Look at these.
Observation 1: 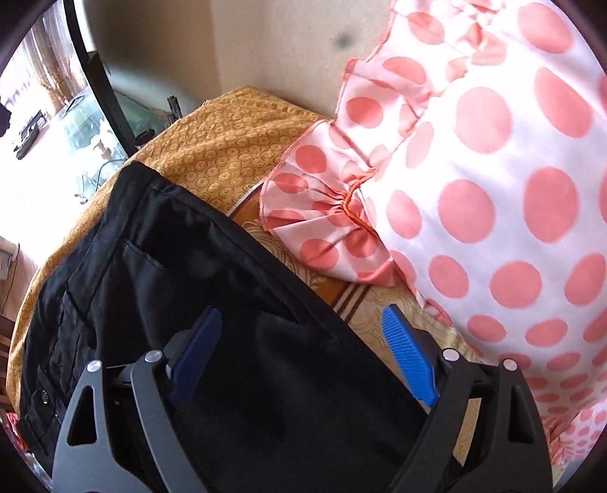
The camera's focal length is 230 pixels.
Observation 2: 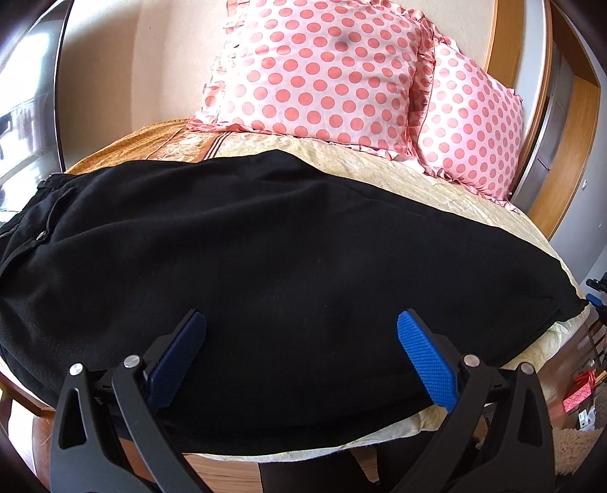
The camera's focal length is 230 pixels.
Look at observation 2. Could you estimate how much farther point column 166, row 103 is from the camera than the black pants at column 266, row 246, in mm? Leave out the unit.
315
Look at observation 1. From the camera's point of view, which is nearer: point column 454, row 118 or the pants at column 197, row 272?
point column 454, row 118
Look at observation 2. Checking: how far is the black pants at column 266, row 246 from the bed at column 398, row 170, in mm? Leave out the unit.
373
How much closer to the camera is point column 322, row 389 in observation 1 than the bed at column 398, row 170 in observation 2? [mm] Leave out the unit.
300
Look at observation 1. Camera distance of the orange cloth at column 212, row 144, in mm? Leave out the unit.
179
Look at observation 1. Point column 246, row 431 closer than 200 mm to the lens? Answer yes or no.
Yes
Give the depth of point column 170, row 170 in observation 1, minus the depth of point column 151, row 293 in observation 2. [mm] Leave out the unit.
60
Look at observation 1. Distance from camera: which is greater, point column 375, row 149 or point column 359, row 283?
point column 359, row 283
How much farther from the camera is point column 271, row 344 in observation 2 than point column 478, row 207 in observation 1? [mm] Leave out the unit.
33
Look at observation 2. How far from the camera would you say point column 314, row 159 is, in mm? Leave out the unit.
344
